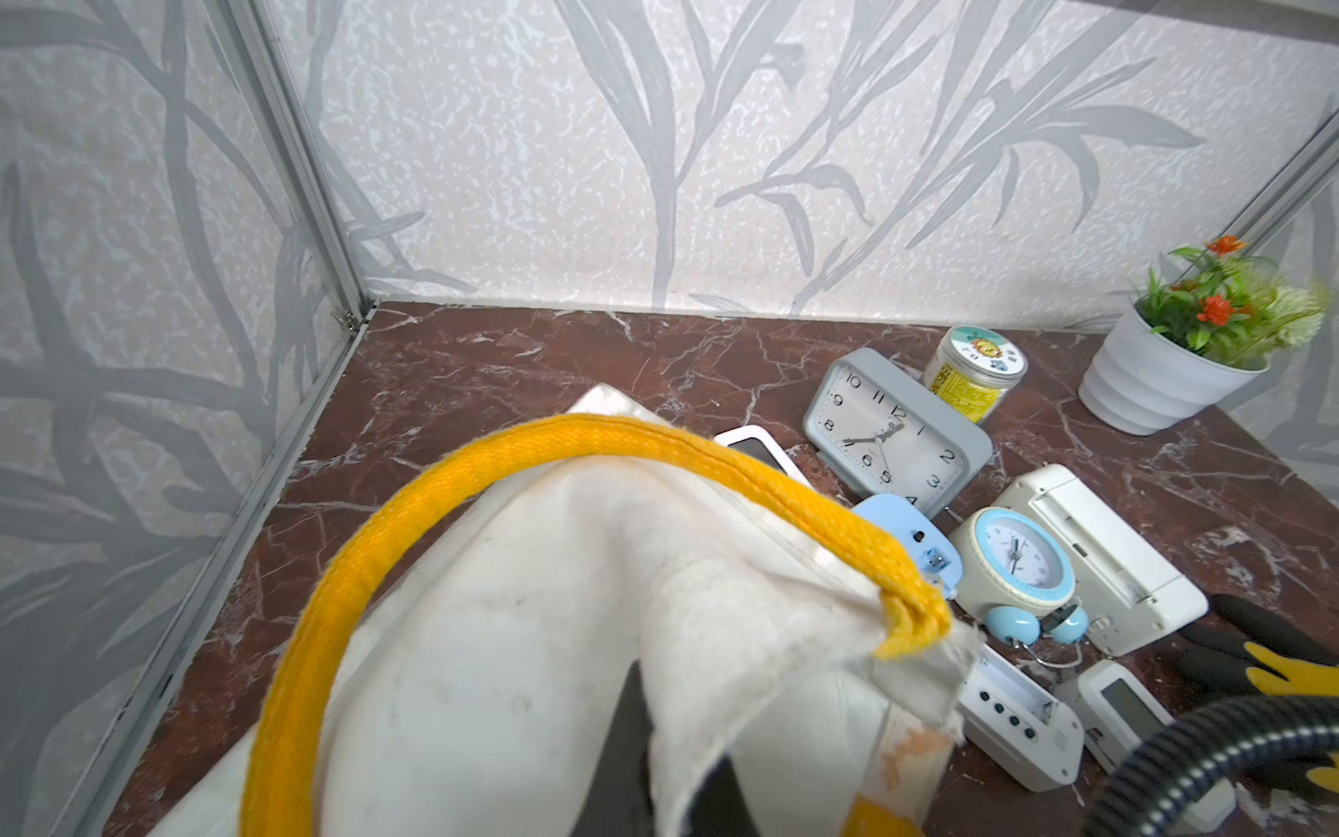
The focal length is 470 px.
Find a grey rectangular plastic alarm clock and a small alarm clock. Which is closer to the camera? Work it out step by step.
Grey rectangular plastic alarm clock: at (890, 437), depth ~ 44.0 cm
Small alarm clock: at (1015, 588), depth ~ 35.8 cm
Comparison: 35.8 < 44.0
Closer: small alarm clock
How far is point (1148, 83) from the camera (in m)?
0.54
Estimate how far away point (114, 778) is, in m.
0.30
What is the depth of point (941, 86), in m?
0.52
